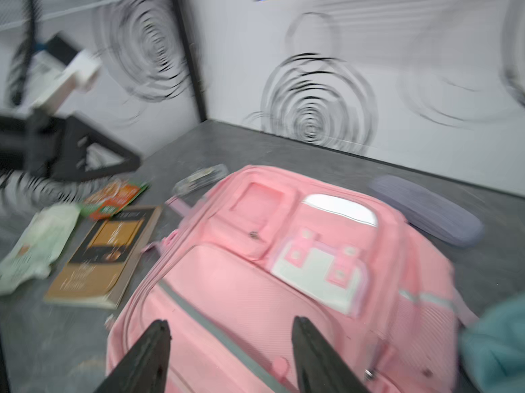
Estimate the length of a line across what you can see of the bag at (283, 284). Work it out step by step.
True size ≈ 39.9 cm
Opposite edges: (139, 284), (453, 284)
Apparent size = 453 − 139 = 314 px
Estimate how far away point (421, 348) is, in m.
0.23
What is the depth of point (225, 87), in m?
0.77
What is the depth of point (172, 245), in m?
0.37
